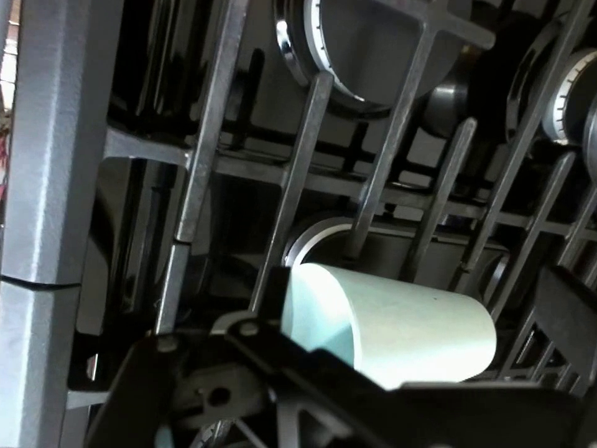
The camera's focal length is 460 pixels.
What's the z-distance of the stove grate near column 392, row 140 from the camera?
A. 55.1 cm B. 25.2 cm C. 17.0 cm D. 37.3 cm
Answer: B.
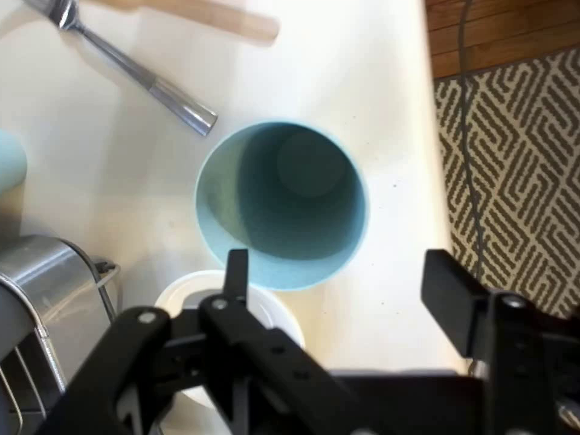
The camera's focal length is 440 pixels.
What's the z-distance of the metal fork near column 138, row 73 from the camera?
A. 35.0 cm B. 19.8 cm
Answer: A.
